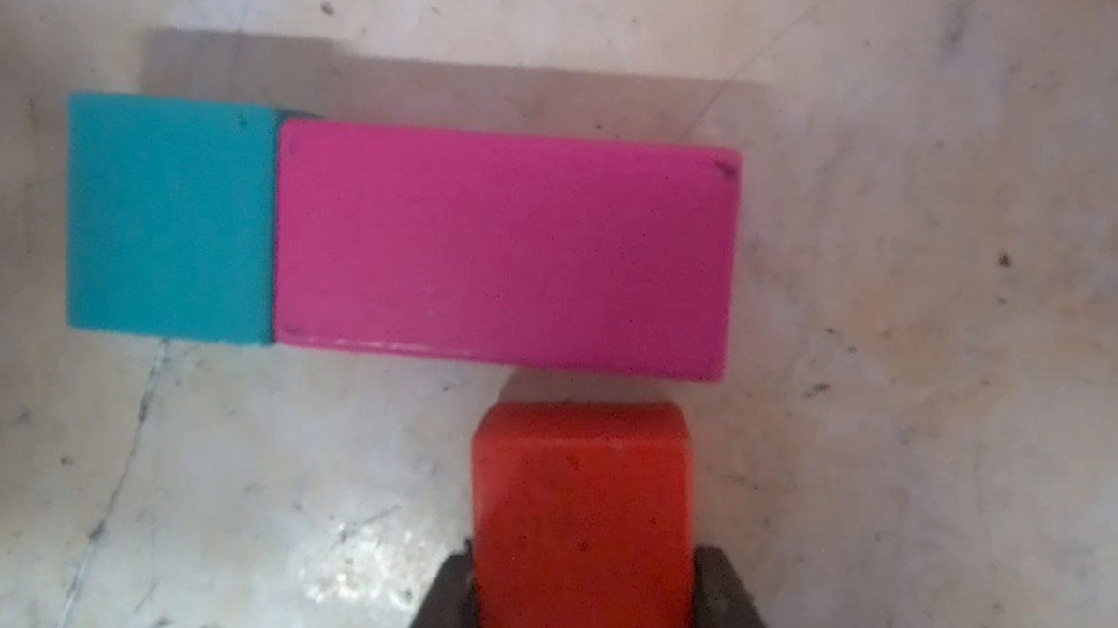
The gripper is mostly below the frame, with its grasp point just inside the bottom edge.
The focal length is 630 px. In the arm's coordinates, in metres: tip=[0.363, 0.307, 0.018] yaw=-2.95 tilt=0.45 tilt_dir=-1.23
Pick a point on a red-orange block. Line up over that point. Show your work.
Red-orange block: at (581, 472)
Where the gripper would land: (578, 608)
Error right in the picture ≈ 0.002 m
Error up in the picture ≈ 0.024 m
Picture right, in the arm's axes = (cos(yaw), sin(yaw)) = (cos(-2.95), sin(-2.95)) = (-0.982, -0.190)
Picture up, in the arm's axes = (-sin(yaw), cos(yaw)) = (0.190, -0.982)
Move = error right × picture right + error up × picture up = 0.002 × (-0.982, -0.190) + 0.024 × (0.190, -0.982) = (0.003, -0.024) m
Target = tip + move = (0.363, 0.307) + (0.003, -0.024) = (0.366, 0.283) m
Length of the move = √(0.003² + (-0.024)²) = 0.024 m
Lined up to begin with (within 0.02 m)? 0.024 ≥ 0.02, so no
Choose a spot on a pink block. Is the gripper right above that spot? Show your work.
Pink block: at (512, 249)
Where the gripper would land: (578, 608)
Error right in the picture ≈ -0.007 m
Error up in the picture ≈ 0.051 m
Picture right, in the arm's axes = (cos(yaw), sin(yaw)) = (cos(-2.95), sin(-2.95)) = (-0.982, -0.190)
Picture up, in the arm's axes = (-sin(yaw), cos(yaw)) = (0.190, -0.982)
Move = error right × picture right + error up × picture up = -0.007 × (-0.982, -0.190) + 0.051 × (0.190, -0.982) = (0.017, -0.049) m
Target = tip + move = (0.363, 0.307) + (0.017, -0.049) = (0.380, 0.258) m
Length of the move = √(0.017² + (-0.049)²) = 0.052 m
Lined up (within 0.02 m)? 0.052 ≥ 0.02, so no
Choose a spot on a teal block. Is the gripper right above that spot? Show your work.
Teal block: at (169, 164)
Where the gripper would land: (578, 608)
Error right in the picture ≈ -0.053 m
Error up in the picture ≈ 0.061 m
Picture right, in the arm's axes = (cos(yaw), sin(yaw)) = (cos(-2.95), sin(-2.95)) = (-0.982, -0.190)
Picture up, in the arm's axes = (-sin(yaw), cos(yaw)) = (0.190, -0.982)
Move = error right × picture right + error up × picture up = -0.053 × (-0.982, -0.190) + 0.061 × (0.190, -0.982) = (0.064, -0.050) m
Target = tip + move = (0.363, 0.307) + (0.064, -0.050) = (0.427, 0.257) m
Length of the move = √(0.064² + (-0.050)²) = 0.081 m
Lined up (within 0.02 m)? 0.081 ≥ 0.02, so no
